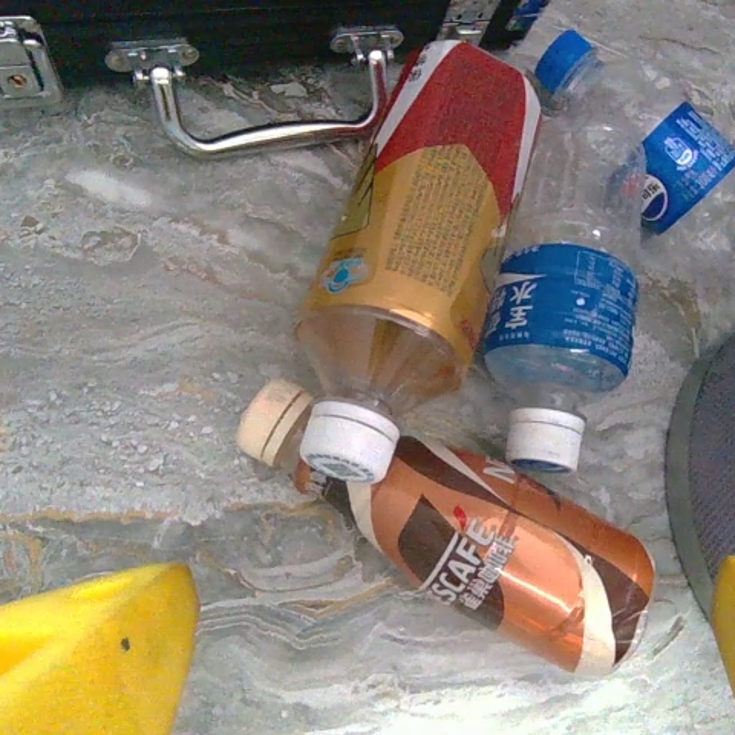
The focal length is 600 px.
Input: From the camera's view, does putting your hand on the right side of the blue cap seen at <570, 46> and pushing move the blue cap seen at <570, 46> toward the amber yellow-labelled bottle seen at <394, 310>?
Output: Yes.
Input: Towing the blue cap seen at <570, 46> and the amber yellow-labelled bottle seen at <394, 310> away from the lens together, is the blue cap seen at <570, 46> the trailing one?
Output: No.
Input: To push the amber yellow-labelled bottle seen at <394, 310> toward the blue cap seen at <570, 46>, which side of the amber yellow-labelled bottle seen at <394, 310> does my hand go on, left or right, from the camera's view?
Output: Left.
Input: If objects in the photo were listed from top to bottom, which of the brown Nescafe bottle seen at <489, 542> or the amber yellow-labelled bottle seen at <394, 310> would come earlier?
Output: The amber yellow-labelled bottle.
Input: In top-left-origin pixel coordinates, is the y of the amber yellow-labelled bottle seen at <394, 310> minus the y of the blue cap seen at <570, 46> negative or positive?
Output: Positive.
